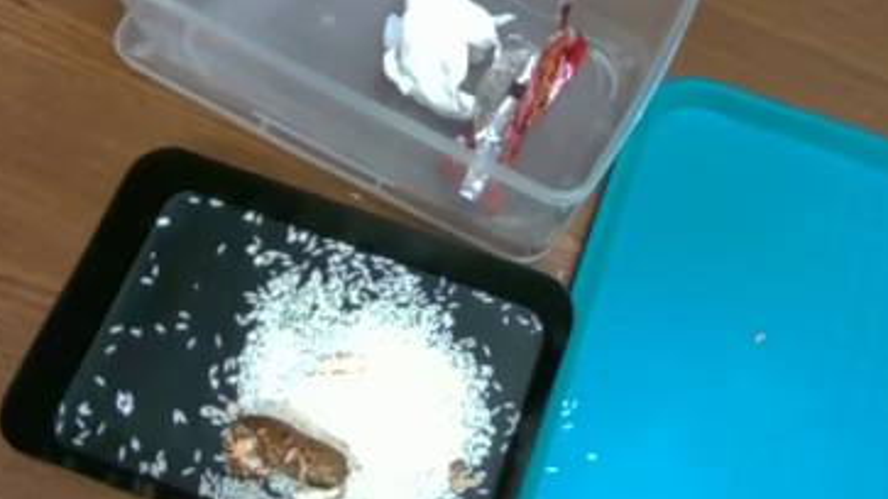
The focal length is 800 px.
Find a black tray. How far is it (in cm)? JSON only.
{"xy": [189, 192], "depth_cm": 48.2}
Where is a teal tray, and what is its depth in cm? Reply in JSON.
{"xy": [810, 395], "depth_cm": 48.0}
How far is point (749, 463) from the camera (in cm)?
46.3
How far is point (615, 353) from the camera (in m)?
0.477
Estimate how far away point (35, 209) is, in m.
0.473
